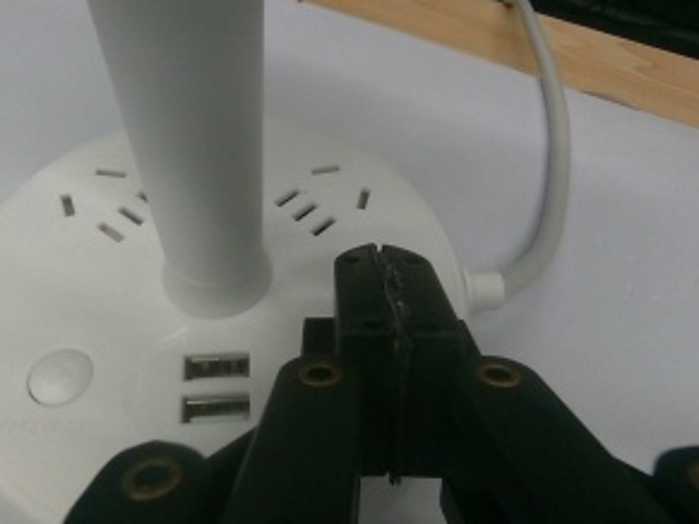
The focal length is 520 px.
depth order the stem @ (183, 123) vs the round button @ (58, 376) - farther	round button
